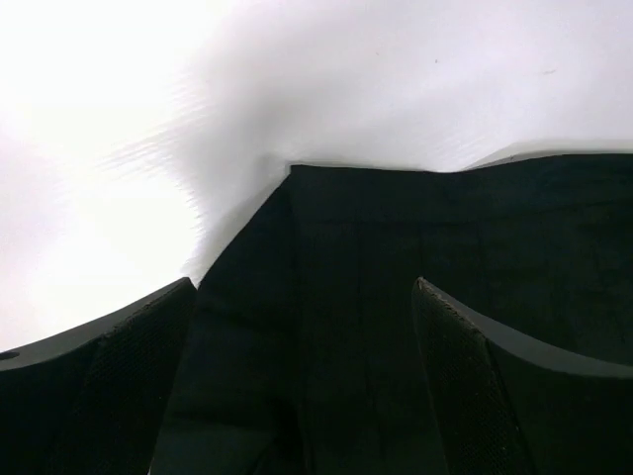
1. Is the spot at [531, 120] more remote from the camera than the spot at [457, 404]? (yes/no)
yes
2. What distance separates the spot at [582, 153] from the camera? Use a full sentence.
The spot at [582, 153] appears at a camera distance of 0.263 m.
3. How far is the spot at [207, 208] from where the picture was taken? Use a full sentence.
The camera is separated from the spot at [207, 208] by 0.232 m.
